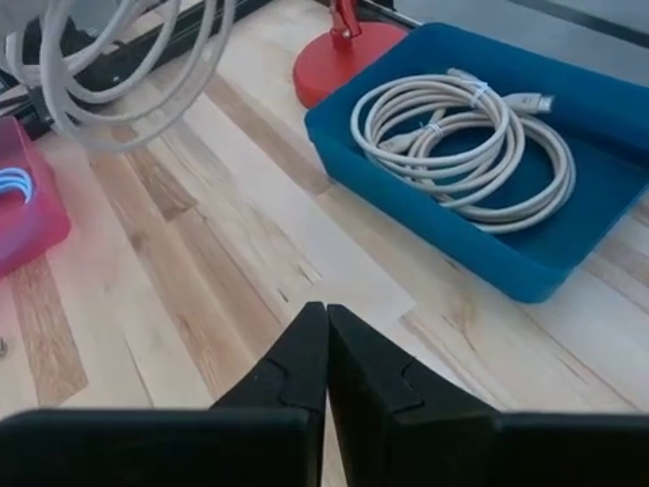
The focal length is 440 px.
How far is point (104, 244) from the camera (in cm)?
47.3
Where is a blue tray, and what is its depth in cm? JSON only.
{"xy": [628, 126], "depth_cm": 35.7}
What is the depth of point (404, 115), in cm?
43.2
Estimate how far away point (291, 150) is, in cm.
48.5
